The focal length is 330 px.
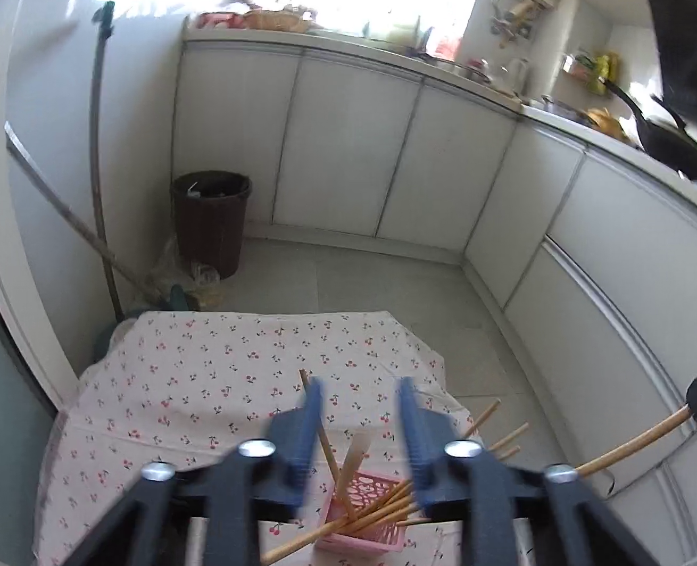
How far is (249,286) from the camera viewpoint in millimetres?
1030

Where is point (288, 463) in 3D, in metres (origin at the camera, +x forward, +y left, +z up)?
(0.072, 0.015, -0.044)

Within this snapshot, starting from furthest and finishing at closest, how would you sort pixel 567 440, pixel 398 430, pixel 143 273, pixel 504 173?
pixel 504 173 → pixel 143 273 → pixel 567 440 → pixel 398 430

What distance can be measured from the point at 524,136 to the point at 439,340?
2.643 ft

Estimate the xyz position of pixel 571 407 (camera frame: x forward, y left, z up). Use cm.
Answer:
(69.5, -60.5, -33.0)

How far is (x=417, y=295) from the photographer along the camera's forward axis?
119.6 centimetres

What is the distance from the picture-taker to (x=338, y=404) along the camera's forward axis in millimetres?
437

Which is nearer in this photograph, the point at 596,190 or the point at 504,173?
the point at 596,190

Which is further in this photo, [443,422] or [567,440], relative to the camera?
[567,440]

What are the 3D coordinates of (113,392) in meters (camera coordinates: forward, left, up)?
(0.362, 0.340, -0.148)

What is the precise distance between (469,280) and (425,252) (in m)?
0.23

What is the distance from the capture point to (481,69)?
3.943 ft

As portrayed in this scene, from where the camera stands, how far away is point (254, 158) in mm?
1039

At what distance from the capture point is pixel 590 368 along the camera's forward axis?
660mm

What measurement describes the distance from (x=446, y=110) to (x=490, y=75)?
502mm

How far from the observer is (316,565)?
0.26 meters

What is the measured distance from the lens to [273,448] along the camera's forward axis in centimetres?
7.6

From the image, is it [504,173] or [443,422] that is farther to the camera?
[504,173]

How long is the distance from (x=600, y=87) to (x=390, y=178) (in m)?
1.17

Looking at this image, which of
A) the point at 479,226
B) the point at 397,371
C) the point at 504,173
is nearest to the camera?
the point at 397,371

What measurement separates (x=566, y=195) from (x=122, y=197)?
1.24 m

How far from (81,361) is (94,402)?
299mm

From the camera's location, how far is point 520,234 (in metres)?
1.01
